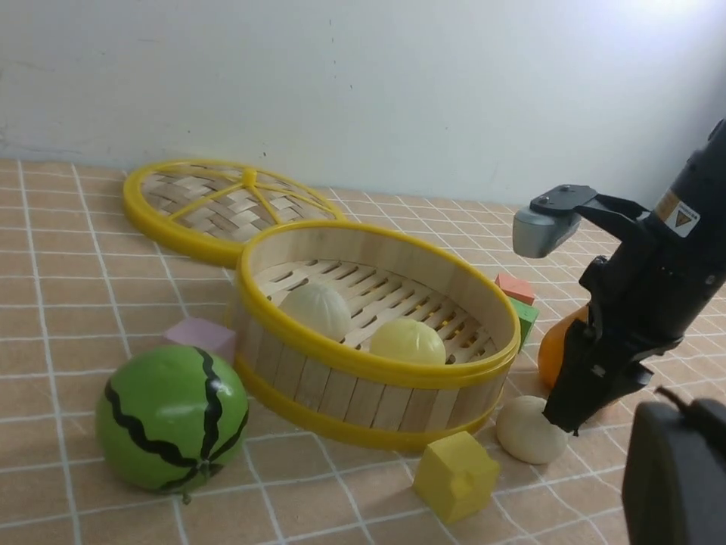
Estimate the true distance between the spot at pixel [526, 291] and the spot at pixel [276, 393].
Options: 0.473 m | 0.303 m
0.303 m
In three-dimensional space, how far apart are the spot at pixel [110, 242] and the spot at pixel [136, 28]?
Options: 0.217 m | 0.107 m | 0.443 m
0.217 m
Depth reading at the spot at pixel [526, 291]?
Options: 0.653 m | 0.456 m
0.653 m
